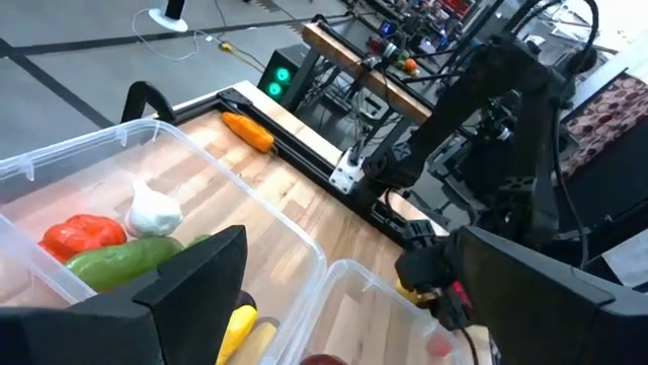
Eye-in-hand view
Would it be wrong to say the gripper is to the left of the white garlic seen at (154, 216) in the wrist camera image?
yes
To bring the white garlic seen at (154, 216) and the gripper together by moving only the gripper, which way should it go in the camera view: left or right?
left
